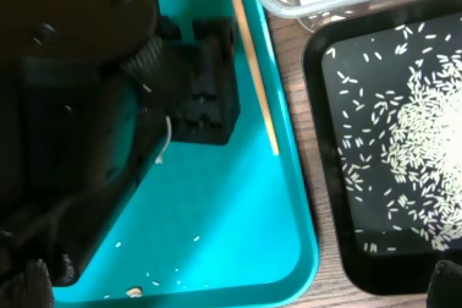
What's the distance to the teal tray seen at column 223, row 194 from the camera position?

12.8 in.

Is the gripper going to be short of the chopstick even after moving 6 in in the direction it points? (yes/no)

Yes.

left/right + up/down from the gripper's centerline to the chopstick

0.2 in right, then 0.7 in up.

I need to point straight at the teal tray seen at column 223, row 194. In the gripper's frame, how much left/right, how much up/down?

0.5 in left, then 4.2 in down.

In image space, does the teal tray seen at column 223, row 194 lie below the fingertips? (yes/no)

No.

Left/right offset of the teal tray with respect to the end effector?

0.5 in left.

